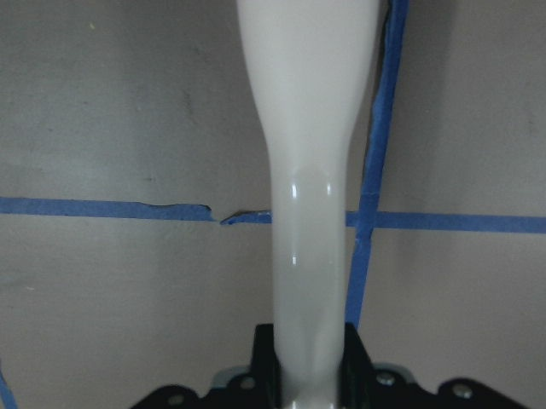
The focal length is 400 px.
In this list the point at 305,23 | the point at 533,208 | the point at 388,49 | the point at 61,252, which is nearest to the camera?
the point at 305,23

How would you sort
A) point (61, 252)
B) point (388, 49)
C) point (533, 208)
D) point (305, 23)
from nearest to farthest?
1. point (305, 23)
2. point (388, 49)
3. point (533, 208)
4. point (61, 252)

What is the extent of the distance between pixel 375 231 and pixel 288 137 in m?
0.116

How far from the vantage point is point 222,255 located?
0.747 feet

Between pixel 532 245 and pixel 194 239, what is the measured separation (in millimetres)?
188

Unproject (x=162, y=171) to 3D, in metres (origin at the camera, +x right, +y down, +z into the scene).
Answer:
(-0.058, -0.018, 0.207)

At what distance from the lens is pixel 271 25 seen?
0.110 meters

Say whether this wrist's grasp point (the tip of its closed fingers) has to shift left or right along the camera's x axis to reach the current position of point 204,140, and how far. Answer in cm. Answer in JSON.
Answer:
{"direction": "left", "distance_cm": 4.7}

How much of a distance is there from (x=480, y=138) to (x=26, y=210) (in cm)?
24.2

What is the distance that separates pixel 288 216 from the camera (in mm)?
122

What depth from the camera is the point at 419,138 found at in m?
0.193

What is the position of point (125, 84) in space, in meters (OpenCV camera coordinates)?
(-0.070, -0.058, 0.188)

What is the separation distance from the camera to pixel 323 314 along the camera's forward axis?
12.5 cm

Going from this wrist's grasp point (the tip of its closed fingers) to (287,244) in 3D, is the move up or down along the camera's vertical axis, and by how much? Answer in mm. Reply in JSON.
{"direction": "up", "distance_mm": 46}

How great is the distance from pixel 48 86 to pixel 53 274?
0.369ft

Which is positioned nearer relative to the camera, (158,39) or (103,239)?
(158,39)

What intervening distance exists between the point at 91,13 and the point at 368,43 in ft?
0.423

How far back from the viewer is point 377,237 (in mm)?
218

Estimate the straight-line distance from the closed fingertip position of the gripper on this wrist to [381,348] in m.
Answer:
0.115

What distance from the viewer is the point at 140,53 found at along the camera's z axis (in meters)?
0.182

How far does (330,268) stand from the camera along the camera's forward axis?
0.124 meters

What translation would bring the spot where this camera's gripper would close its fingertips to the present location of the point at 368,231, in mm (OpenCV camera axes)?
(40, -44, 56)

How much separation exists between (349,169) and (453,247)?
77mm

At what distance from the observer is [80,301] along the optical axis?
0.805 feet

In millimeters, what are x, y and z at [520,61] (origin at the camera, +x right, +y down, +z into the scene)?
(111, -65, 177)

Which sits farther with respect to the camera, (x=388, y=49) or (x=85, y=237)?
(x=85, y=237)

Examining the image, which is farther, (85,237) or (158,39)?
(85,237)
